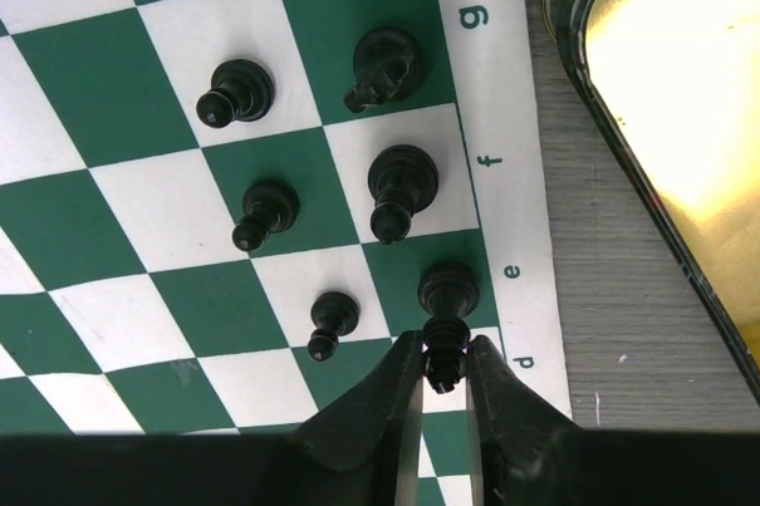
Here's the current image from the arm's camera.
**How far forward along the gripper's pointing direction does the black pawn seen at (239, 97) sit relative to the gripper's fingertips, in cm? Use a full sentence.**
The approach-axis offset between the TCP and the black pawn seen at (239, 97) is 4.0 cm.

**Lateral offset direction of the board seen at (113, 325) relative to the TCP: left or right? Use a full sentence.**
Compared with the jaws, the board seen at (113, 325) is off to the left.

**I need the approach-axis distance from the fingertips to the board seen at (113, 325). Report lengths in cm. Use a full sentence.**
The fingertips would draw level with the board seen at (113, 325) after a forward move of 3.0 cm.

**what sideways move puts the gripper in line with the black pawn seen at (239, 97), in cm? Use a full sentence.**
The off-center distance of the black pawn seen at (239, 97) from the gripper centerline is 5.0 cm left.

